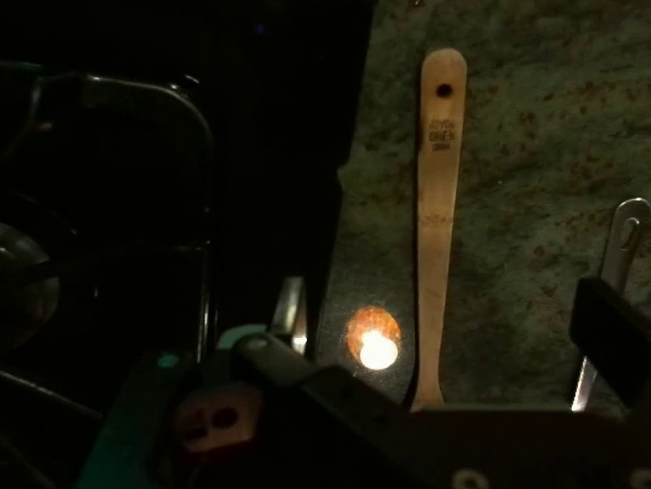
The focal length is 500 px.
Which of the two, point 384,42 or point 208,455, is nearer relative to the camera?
point 208,455

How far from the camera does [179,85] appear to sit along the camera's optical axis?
22.6 centimetres

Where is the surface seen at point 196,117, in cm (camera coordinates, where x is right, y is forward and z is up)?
(-5.8, 22.6, 5.7)

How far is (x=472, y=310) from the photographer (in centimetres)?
30.7

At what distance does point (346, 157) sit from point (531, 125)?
10.3 centimetres

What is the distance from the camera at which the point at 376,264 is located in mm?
292

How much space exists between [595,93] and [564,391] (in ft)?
0.65

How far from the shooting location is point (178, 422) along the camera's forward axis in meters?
0.09

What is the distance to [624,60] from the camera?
0.843ft

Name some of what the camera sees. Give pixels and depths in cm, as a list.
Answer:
- metal utensil (622, 248): 29.5 cm
- wooden spoon (439, 223): 28.3 cm
- stovetop (278, 164): 26.3 cm

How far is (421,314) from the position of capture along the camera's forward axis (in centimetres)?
30.6

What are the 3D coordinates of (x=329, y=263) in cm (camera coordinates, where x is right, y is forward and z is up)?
(0.2, 29.0, -1.1)

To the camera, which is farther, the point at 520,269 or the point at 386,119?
the point at 520,269

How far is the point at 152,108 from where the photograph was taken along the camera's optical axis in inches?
8.85

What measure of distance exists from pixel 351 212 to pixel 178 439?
200mm

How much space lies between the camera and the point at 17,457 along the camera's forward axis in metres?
0.26

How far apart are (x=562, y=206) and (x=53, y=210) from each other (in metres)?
0.28

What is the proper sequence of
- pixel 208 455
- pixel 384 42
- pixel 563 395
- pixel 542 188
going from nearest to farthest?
pixel 208 455 → pixel 384 42 → pixel 542 188 → pixel 563 395
